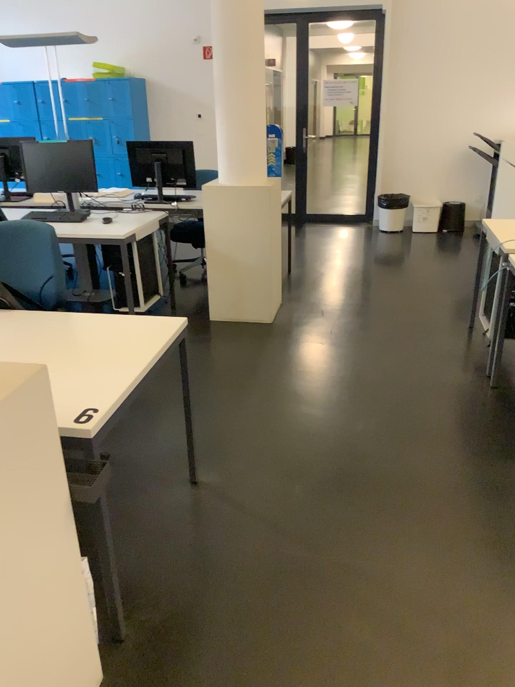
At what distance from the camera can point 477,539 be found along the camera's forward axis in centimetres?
203

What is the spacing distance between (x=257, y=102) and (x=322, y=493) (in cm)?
262

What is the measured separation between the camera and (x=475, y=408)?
2883 millimetres

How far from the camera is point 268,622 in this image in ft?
5.67

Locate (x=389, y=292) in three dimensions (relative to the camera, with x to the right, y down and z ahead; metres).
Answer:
(1.07, -0.35, 4.62)

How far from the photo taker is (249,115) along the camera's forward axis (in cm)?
375

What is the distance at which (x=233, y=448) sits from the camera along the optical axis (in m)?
2.62

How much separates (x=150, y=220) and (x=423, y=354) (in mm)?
2056

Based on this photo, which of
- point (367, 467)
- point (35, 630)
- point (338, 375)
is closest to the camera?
point (35, 630)

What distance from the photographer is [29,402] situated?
1191 millimetres

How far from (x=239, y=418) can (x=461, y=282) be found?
283 centimetres

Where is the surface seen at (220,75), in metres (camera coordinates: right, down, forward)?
(-0.23, -1.62, 3.57)

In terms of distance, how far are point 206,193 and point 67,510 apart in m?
2.89

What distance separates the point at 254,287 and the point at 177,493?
6.52 feet

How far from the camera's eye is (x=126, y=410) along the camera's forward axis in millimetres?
2891

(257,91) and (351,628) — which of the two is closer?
(351,628)

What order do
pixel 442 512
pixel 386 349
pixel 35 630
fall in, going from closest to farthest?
pixel 35 630
pixel 442 512
pixel 386 349

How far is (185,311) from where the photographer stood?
14.3 feet

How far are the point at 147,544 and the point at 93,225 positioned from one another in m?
2.40

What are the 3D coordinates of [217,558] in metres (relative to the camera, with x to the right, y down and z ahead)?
(-0.13, 0.76, 1.97)

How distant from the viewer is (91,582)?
5.91ft

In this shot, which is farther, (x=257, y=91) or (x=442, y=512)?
(x=257, y=91)
